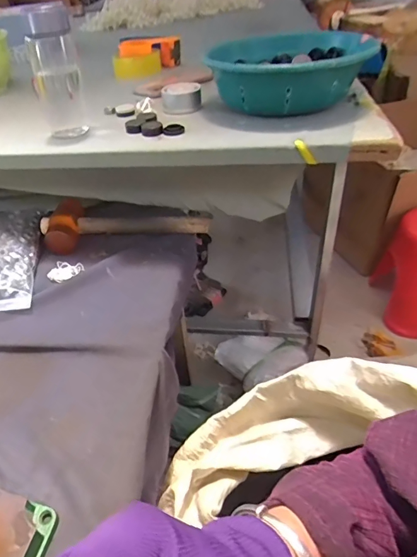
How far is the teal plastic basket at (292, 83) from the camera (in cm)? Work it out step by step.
Opposite edges: (205, 62), (380, 50)
Real span ≈ 28.5 cm
Span in pixels = √((380 - 205)² + (62 - 50)²) = 175 px
Focal length ≈ 410 px
Depth = focal length · real span / span in pixels = 410 · 28.5 / 175 = 66.8 cm
